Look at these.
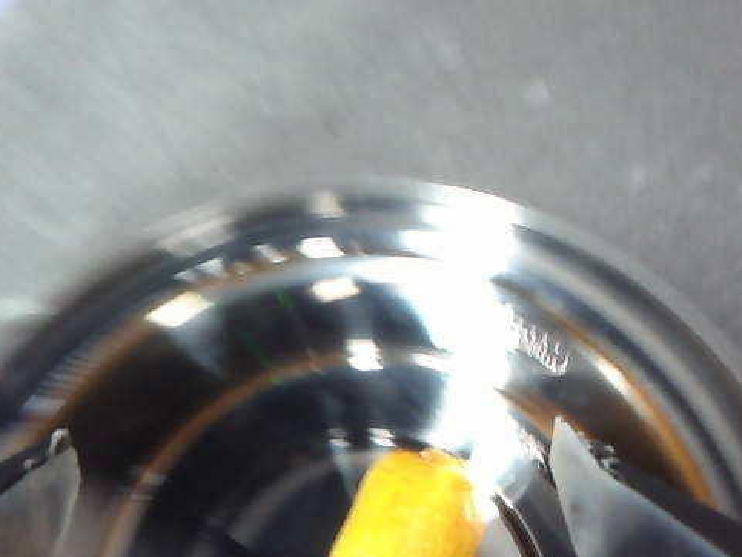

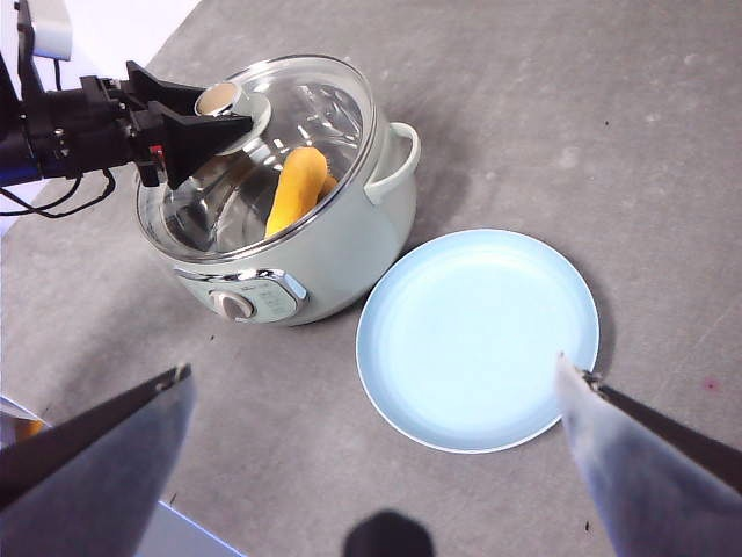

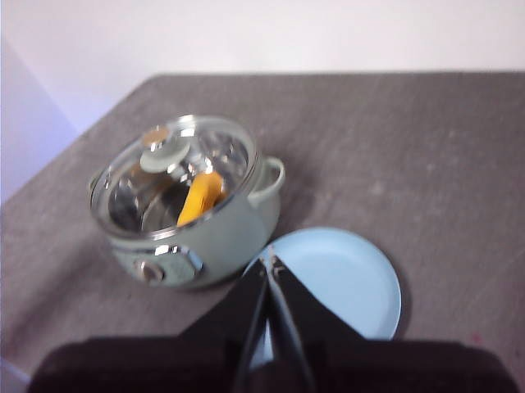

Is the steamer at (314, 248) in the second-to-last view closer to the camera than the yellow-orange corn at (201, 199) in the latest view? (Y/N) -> Y
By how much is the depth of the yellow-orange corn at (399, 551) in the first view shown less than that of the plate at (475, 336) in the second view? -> 23.5 centimetres
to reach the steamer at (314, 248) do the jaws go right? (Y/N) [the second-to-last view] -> N
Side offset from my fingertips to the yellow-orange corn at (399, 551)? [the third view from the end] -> right by 2.4 centimetres
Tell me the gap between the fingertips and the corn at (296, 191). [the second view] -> approximately 39.0 centimetres
